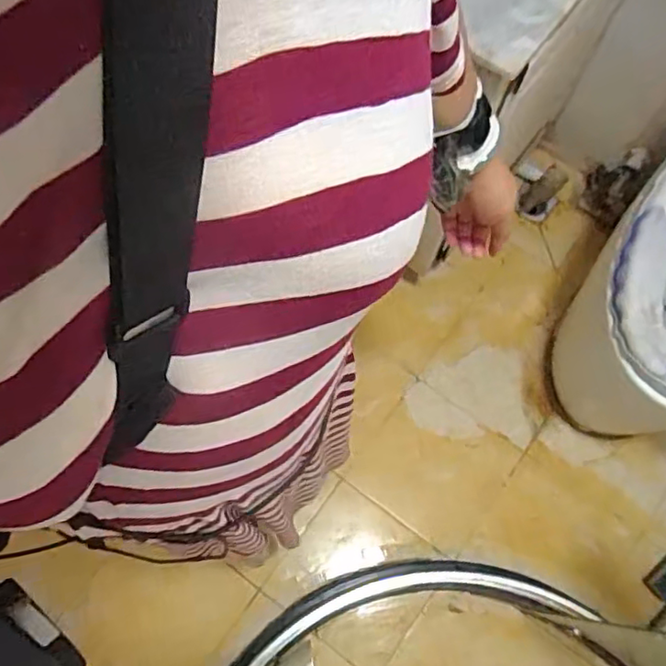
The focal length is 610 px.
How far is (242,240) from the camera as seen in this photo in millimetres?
270

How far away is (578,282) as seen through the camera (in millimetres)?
1565

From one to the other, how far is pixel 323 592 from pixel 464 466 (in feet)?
1.420

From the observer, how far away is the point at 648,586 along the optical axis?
1258 mm

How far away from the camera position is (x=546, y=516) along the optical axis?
1.334m

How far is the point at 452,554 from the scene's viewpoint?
1287 mm

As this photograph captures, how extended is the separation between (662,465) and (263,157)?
58.23 inches

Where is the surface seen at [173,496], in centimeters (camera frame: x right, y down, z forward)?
(-11.3, 11.7, 41.4)

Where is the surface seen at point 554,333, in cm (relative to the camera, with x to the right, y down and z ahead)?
(54.6, 0.9, 153.4)

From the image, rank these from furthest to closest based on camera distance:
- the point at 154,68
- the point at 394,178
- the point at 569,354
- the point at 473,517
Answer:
the point at 569,354, the point at 473,517, the point at 394,178, the point at 154,68

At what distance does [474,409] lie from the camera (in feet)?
4.807

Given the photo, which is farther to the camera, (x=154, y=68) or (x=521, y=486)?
(x=521, y=486)

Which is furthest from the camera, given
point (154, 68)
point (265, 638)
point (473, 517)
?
point (473, 517)

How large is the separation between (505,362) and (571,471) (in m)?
0.298

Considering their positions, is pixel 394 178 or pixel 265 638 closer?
pixel 394 178

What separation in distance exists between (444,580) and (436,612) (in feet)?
0.300

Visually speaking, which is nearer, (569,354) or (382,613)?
(382,613)

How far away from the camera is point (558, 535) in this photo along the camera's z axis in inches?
51.53

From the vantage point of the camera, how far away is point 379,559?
128.1 centimetres

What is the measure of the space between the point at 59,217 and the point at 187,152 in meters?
0.053

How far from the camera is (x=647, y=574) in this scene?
1280 millimetres

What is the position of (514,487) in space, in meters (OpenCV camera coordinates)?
(0.412, 0.359, 1.375)

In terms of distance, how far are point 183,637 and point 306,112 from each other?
114.0 cm
